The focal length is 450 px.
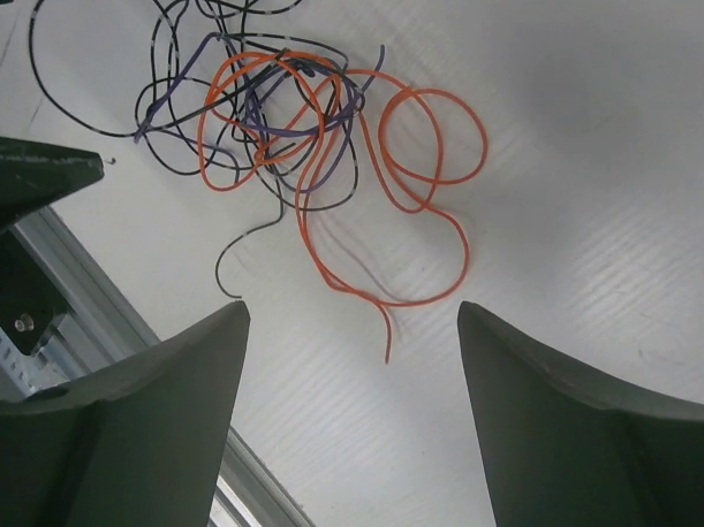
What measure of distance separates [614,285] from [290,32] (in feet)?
0.632

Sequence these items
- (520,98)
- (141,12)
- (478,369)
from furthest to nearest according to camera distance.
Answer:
(141,12), (520,98), (478,369)

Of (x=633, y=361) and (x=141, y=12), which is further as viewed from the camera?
(x=141, y=12)

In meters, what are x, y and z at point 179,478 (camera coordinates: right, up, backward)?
(-0.037, -0.046, -0.095)

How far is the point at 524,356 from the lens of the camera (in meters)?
0.099

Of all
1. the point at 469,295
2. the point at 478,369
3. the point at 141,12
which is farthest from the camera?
the point at 141,12

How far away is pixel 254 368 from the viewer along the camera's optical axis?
0.278 m

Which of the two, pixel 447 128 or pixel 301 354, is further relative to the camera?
pixel 301 354

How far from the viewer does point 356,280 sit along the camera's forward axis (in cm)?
23.9

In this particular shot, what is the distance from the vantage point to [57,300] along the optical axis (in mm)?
322

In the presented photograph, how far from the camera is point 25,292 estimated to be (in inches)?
12.99

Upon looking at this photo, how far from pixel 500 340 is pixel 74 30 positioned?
11.67 inches

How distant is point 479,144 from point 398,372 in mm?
125

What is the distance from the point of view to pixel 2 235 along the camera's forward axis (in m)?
0.328

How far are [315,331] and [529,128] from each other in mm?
151

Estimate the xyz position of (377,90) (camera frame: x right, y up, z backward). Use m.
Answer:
(0.012, 0.082, -0.212)

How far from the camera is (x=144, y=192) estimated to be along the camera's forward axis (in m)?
0.274

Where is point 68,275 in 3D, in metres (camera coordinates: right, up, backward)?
(-0.201, -0.009, -0.317)

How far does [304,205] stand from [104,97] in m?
0.144

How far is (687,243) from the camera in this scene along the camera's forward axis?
0.598 ft

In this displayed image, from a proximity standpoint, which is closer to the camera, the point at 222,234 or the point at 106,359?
the point at 222,234

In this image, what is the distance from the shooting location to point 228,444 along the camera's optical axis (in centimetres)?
30.7

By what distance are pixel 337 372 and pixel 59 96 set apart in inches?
9.54
